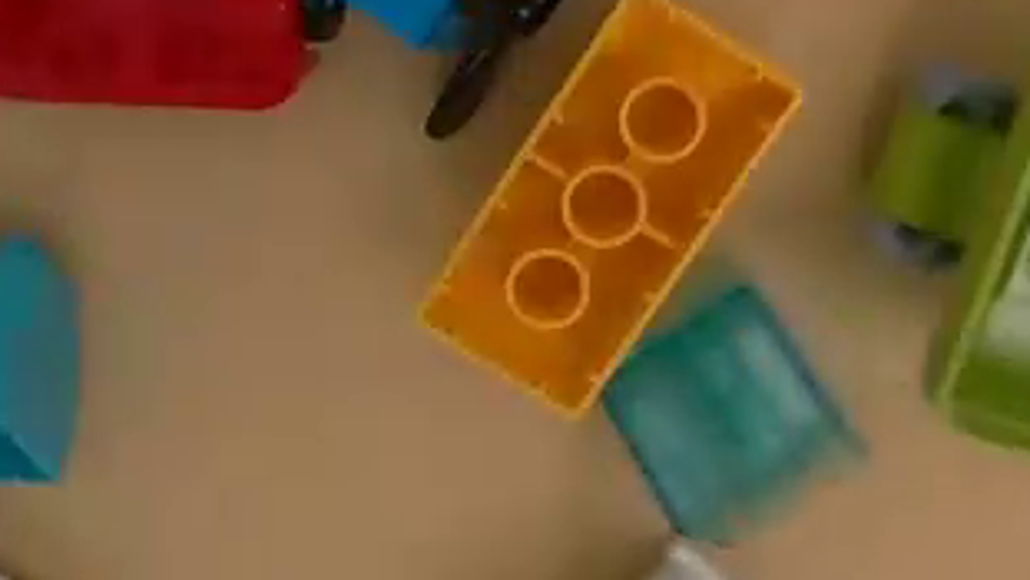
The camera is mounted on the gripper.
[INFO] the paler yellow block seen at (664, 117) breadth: 1.2 inches
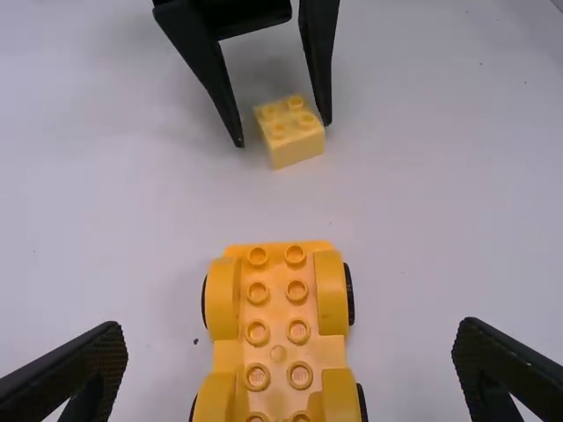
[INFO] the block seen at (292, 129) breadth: 1.3 inches
